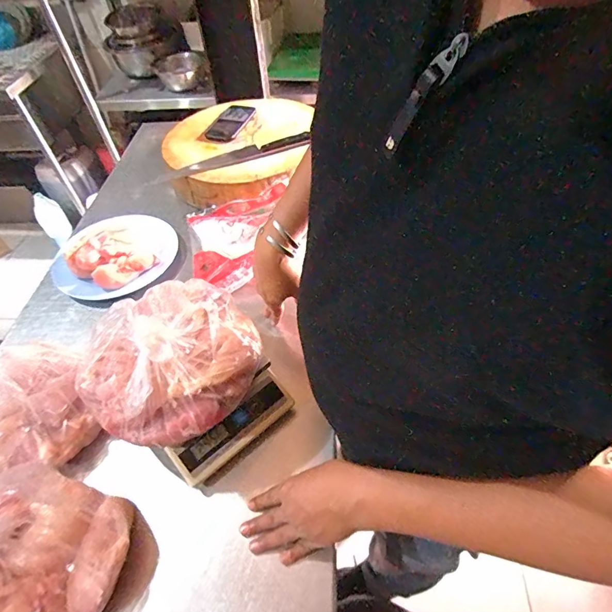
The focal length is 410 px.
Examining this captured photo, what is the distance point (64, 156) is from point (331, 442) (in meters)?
1.941

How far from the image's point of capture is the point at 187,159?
92.5cm

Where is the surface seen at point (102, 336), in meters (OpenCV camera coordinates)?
(-0.247, 0.037, 0.492)

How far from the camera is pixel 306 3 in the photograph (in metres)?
1.614

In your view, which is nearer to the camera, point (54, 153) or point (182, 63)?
point (182, 63)

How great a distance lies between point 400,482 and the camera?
38.7cm

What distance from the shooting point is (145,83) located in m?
1.711

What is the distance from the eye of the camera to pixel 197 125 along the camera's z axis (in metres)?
0.984

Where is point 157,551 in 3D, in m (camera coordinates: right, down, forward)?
(-0.178, 0.293, 0.484)

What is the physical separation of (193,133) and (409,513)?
0.920 metres

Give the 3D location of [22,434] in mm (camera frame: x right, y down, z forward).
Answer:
(-376, 171, 538)

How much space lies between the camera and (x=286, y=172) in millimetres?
842

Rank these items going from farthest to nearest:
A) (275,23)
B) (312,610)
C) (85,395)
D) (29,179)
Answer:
(29,179)
(275,23)
(85,395)
(312,610)

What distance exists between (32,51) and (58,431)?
1.826m

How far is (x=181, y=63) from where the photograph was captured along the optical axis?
1.637 m

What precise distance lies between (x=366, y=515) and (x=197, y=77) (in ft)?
5.790

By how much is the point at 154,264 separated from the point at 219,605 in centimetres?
55.9

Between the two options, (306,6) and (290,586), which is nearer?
(290,586)

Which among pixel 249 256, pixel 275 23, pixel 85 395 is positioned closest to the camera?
pixel 85 395

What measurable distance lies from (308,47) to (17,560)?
6.006 feet

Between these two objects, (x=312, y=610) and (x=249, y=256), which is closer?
(x=312, y=610)

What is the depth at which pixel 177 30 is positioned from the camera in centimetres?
174.5

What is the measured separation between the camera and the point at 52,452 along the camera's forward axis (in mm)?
528
